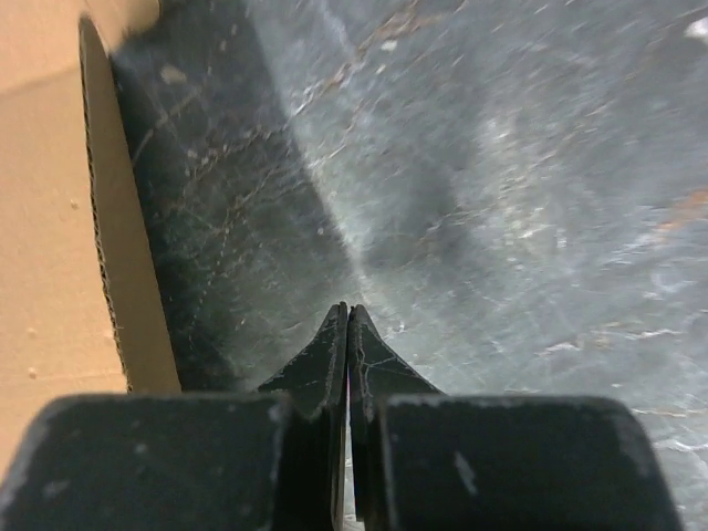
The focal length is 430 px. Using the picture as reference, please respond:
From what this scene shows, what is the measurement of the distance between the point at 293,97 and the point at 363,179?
36 mm

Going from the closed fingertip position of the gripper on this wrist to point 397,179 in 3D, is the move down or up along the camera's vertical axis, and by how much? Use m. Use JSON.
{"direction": "up", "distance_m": 0.047}

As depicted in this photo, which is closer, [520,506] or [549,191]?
[520,506]

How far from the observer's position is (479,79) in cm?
13.1

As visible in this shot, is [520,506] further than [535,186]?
No

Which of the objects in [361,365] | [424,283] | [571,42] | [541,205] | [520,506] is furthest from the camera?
[424,283]

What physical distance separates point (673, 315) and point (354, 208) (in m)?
0.120

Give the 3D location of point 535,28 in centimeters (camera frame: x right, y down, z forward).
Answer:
(5.2, -6.9, 12.3)

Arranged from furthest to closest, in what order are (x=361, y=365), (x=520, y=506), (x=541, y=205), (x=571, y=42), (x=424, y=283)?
1. (x=424, y=283)
2. (x=541, y=205)
3. (x=571, y=42)
4. (x=361, y=365)
5. (x=520, y=506)

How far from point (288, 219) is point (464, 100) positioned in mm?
74

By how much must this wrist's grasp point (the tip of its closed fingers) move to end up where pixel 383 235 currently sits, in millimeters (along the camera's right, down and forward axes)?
(13, -29, 9)

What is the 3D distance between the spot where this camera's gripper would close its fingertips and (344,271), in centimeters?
2.4

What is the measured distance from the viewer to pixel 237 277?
178 mm

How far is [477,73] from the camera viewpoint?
0.429ft

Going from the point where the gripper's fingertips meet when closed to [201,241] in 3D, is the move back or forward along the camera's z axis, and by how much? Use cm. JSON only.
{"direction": "forward", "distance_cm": 2.5}

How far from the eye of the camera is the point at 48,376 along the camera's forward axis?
176mm

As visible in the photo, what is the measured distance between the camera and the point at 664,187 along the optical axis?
0.442 ft

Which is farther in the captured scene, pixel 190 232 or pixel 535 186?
pixel 190 232

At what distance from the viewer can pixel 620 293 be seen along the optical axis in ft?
0.498

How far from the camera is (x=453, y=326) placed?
6.67 inches

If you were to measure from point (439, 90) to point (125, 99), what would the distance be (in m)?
0.111

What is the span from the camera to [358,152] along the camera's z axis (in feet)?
0.484

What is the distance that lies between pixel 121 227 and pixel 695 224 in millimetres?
198

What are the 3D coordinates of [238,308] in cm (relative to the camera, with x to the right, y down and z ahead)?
(-4.9, 1.8, 18.5)

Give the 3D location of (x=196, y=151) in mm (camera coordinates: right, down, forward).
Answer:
(-58, -43, 158)

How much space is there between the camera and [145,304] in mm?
170

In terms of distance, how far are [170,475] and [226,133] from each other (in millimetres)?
141
